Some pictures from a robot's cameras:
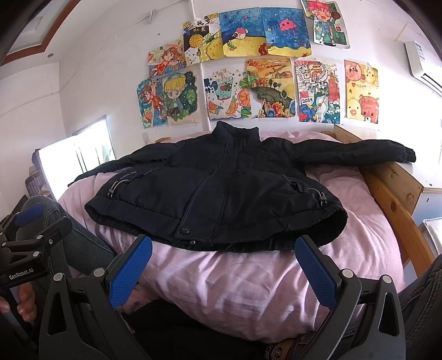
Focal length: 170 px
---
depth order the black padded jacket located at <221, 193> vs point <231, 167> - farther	Point <231, 167>.
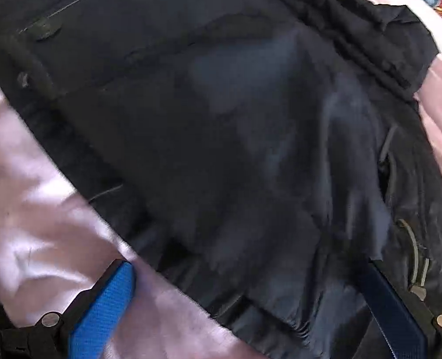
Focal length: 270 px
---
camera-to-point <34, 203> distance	124 mm.
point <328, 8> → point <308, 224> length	329 mm.
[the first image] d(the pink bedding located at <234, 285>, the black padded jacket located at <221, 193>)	176 mm.
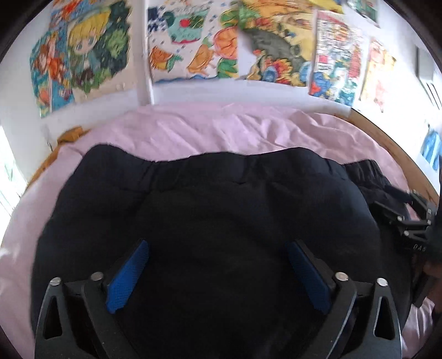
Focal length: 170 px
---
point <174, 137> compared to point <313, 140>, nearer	Point <174, 137>.
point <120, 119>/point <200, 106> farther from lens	Point <200, 106>.
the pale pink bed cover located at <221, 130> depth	349 mm.
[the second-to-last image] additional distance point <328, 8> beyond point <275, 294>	196 mm.
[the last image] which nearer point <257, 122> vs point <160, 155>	Point <160, 155>.
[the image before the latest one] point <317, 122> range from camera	141 mm.
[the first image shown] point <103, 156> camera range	1568 mm.
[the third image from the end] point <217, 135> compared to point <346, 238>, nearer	Point <346, 238>.
